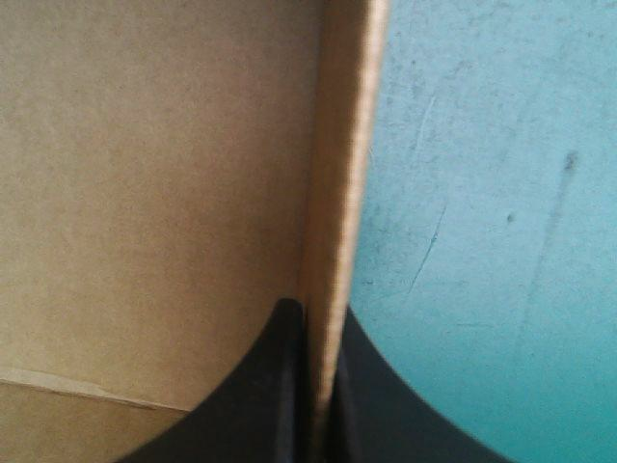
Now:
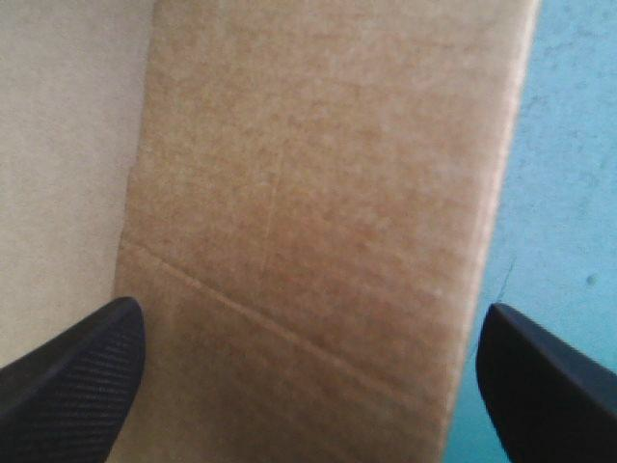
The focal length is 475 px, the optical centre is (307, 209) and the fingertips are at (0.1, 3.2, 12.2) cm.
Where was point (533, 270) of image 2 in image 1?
[462, 212]
